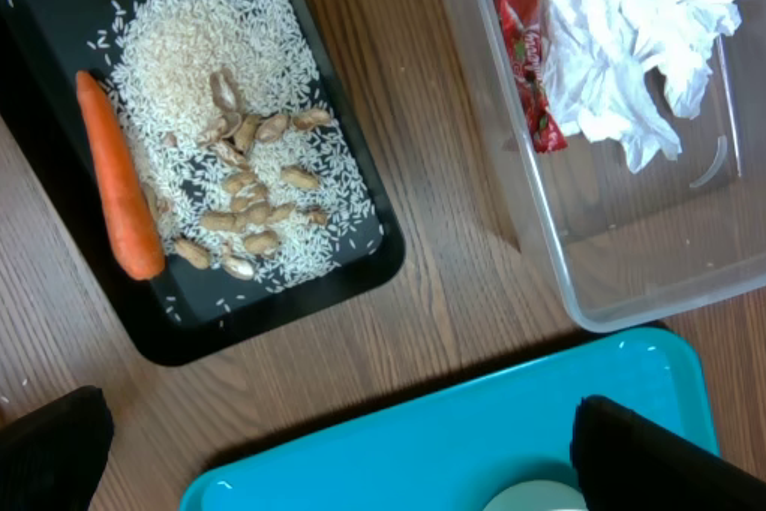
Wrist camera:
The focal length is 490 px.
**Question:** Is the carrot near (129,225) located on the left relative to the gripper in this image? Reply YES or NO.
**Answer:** YES.

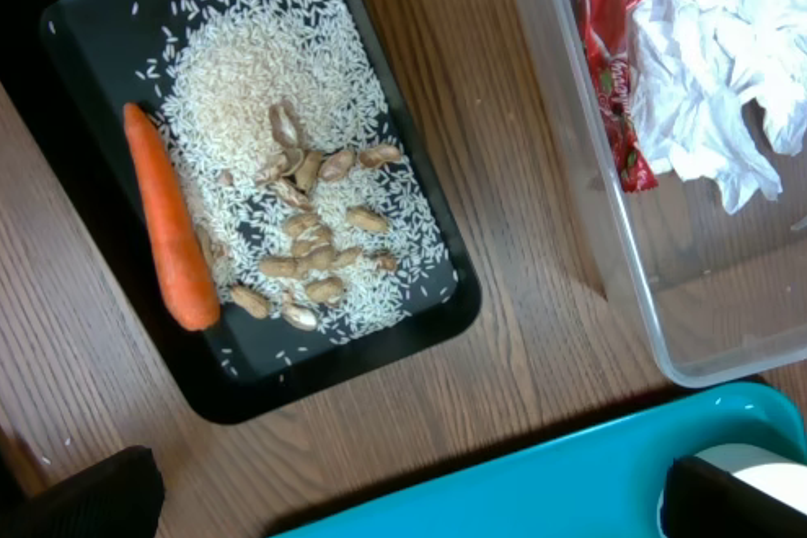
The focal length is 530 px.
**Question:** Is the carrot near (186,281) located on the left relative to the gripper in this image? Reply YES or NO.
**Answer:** YES.

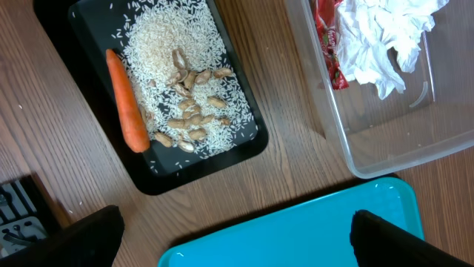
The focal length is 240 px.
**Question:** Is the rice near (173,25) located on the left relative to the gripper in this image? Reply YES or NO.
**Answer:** YES.

